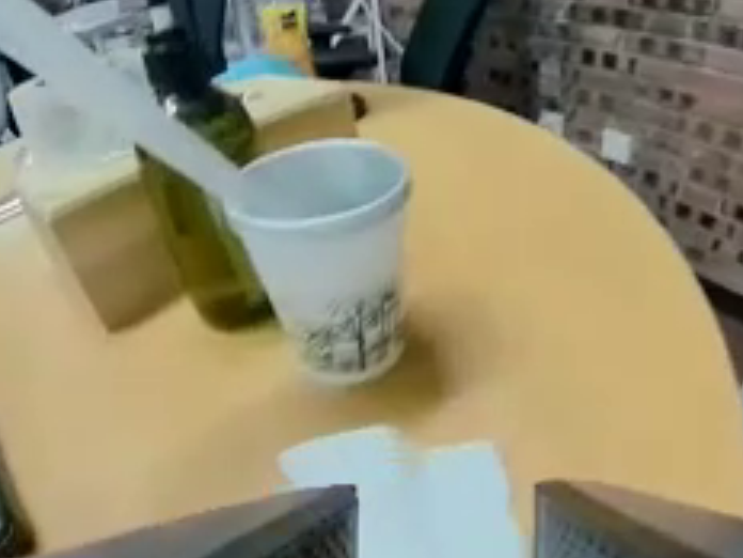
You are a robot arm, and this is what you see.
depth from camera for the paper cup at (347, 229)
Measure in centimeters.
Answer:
17.7 centimeters
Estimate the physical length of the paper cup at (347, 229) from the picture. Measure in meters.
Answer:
0.114 meters
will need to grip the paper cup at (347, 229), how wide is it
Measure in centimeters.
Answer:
5.8 centimeters
